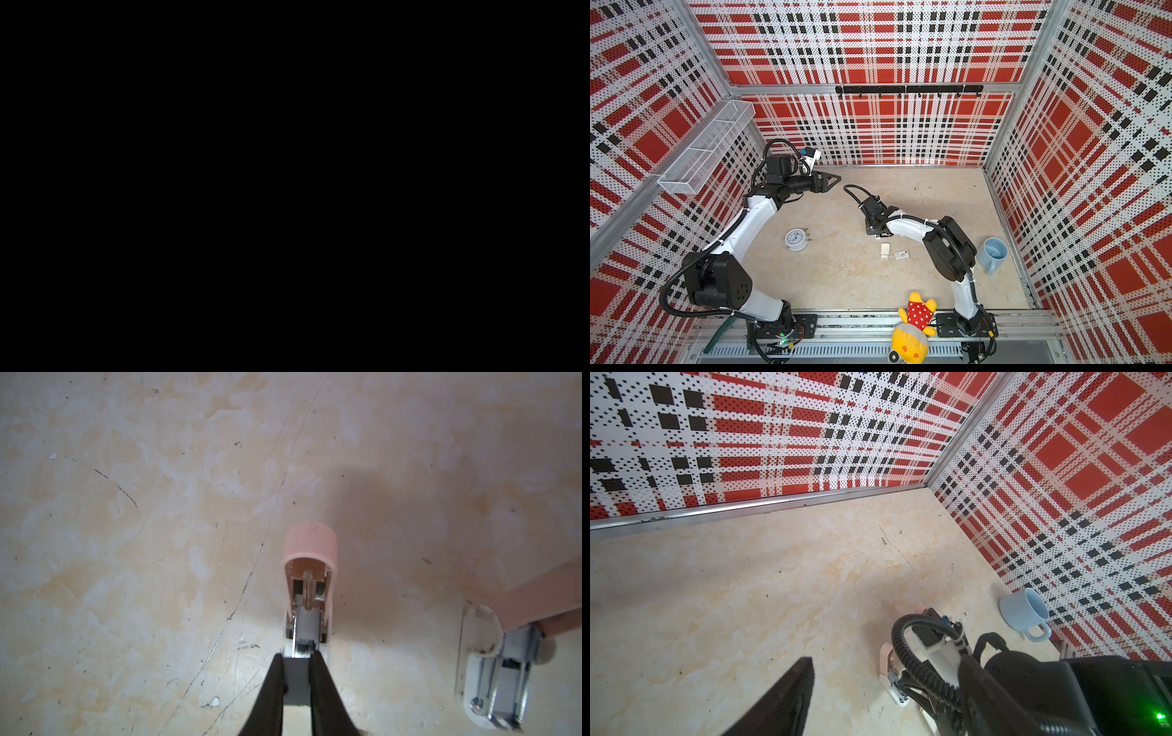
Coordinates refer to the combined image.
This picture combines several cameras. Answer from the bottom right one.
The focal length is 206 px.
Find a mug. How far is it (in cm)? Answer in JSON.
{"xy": [1015, 612], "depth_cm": 59.2}
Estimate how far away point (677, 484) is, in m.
0.356
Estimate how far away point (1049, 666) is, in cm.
16.5
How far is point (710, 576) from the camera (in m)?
0.327
